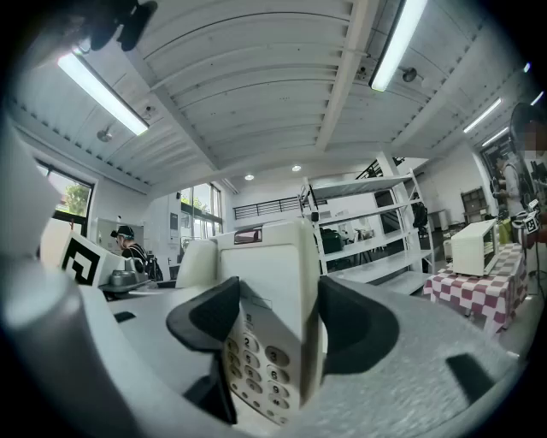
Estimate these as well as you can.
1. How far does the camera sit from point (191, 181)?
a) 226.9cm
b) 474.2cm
a
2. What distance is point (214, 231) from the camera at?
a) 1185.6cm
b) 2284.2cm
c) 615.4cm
c
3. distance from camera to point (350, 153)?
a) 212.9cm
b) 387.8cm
a
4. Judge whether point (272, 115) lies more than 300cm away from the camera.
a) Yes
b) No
b
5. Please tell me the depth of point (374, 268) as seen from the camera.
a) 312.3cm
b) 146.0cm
b
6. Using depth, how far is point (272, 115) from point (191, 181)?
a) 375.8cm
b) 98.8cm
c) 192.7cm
c
